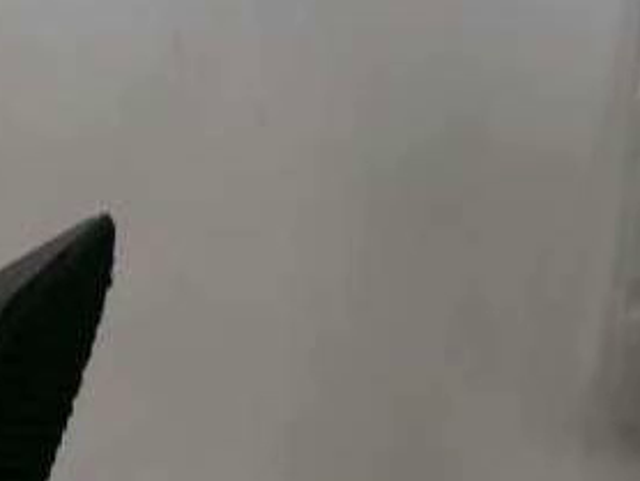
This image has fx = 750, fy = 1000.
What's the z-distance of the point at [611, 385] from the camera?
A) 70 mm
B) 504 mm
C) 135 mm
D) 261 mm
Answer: B
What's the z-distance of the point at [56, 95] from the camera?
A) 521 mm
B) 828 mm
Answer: A
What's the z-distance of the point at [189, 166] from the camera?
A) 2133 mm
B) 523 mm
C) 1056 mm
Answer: B
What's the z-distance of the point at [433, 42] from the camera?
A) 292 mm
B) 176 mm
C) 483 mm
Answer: C
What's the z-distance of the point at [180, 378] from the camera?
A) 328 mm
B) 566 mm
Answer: B
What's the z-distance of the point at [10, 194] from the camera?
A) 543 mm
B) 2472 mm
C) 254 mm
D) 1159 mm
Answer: A
